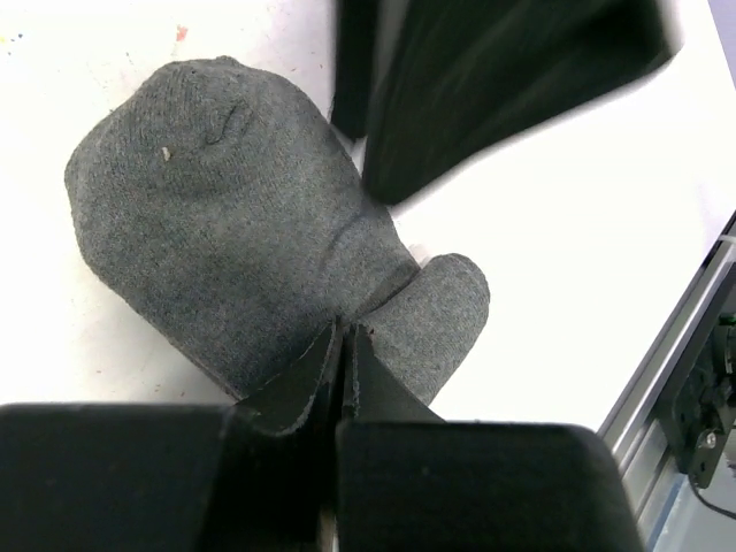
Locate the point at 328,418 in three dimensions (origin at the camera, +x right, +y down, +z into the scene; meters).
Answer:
(-0.006, 0.023, 0.076)

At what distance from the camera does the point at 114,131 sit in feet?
0.389

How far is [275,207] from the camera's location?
0.140 metres

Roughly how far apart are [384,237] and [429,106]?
63mm

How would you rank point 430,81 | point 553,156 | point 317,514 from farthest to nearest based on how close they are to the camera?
1. point 553,156
2. point 430,81
3. point 317,514

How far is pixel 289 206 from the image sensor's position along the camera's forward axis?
14.3 cm

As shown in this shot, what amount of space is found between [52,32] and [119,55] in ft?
0.053

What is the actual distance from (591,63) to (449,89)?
3.3cm

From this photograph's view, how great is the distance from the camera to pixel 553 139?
253mm

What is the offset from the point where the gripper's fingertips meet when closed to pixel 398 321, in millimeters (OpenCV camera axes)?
(17, -3, 5)

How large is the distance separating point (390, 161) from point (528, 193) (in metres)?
0.142

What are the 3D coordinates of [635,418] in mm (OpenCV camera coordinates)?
(162, 84, 268)

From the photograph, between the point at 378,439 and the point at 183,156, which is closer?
the point at 378,439

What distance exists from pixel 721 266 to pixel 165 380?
425 mm

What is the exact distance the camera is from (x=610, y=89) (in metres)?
0.102

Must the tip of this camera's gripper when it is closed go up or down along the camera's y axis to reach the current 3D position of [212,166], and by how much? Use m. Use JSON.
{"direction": "up", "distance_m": 0.050}

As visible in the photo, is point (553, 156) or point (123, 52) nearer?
point (123, 52)

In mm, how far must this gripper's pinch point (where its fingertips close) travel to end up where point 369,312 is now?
13

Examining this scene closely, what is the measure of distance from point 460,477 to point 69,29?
0.511ft

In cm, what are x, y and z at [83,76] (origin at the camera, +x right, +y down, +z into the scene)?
(-8.0, -5.8, 12.6)

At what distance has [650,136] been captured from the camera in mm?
324

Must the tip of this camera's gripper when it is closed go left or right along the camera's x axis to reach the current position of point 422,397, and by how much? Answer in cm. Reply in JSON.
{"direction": "right", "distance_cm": 2.5}

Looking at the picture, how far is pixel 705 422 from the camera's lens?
0.303 metres

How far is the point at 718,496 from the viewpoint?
309 mm

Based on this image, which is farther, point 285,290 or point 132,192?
point 285,290

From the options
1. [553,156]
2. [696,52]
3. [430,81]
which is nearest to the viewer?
[430,81]

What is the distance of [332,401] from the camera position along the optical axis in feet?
0.276
